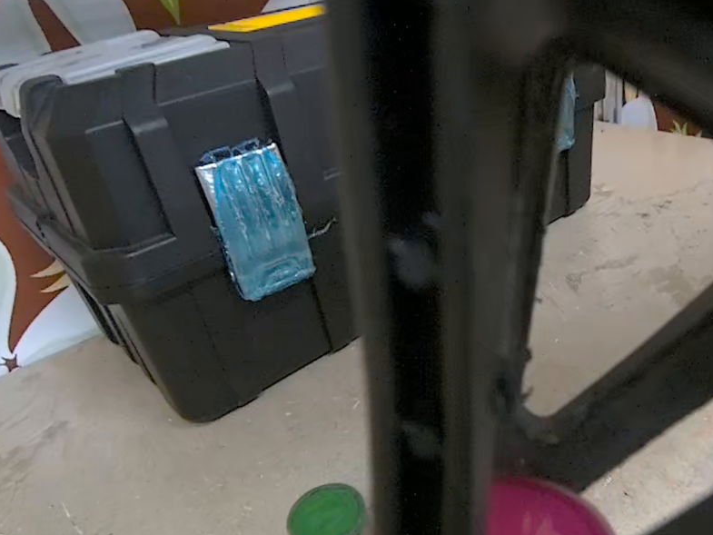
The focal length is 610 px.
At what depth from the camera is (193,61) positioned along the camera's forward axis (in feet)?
1.19

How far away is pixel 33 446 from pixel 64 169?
0.18 meters

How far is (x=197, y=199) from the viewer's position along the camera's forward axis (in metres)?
0.35

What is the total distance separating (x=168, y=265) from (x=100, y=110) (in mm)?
72

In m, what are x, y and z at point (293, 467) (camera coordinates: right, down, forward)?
(-0.033, 0.104, 0.345)

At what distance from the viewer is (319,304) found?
0.41m

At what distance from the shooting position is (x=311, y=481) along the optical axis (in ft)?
1.09

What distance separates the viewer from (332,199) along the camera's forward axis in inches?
15.29

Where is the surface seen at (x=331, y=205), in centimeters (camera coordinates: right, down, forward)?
(-1.1, -3.3, 38.9)

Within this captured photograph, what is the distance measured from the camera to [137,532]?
332 mm

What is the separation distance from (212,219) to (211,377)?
90mm

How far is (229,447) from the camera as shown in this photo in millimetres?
374

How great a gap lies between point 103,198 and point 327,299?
135 mm

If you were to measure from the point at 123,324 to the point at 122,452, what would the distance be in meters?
0.07

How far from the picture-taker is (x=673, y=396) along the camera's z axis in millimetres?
78

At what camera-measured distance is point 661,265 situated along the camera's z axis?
434mm

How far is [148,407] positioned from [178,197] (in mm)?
153

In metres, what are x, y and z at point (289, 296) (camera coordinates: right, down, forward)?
(-0.037, 0.019, 0.395)
